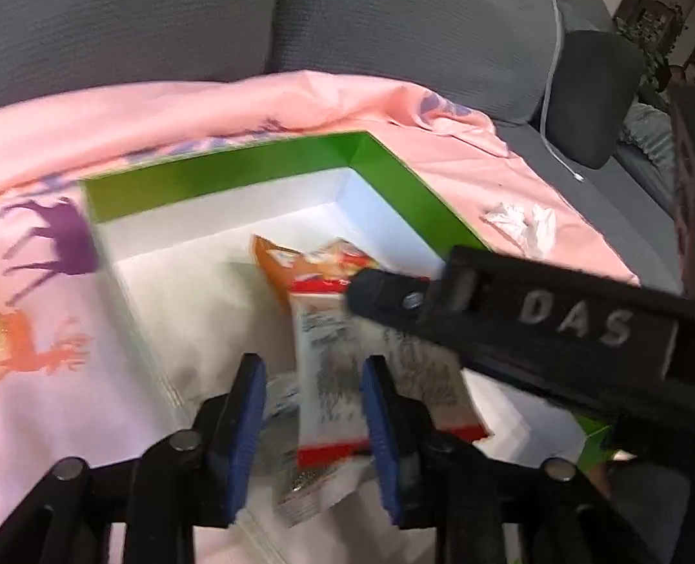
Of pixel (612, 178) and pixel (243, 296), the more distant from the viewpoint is pixel (612, 178).
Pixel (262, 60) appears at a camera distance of 0.403 m.
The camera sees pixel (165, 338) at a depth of 0.197 m.
